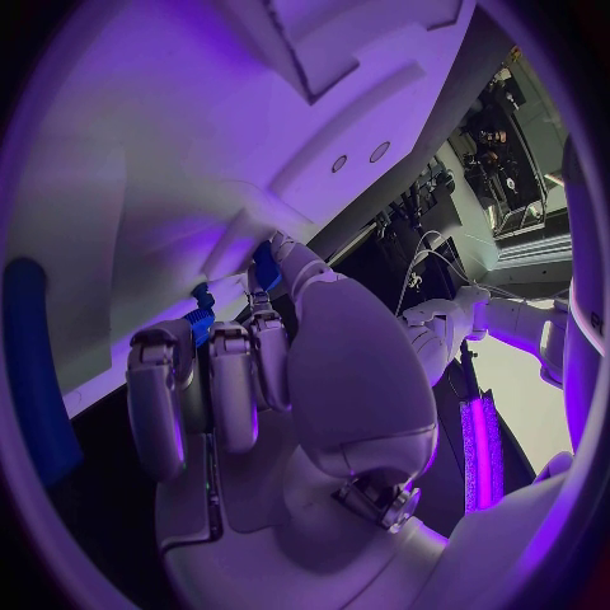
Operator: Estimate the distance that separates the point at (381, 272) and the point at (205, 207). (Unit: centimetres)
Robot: 247 cm
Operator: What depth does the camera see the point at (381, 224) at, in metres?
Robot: 1.21 m
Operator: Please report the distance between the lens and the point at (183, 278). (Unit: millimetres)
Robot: 98 mm
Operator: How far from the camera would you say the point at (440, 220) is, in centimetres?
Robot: 101 cm
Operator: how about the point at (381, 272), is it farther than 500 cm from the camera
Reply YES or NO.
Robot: NO
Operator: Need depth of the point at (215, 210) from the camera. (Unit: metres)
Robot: 0.07 m
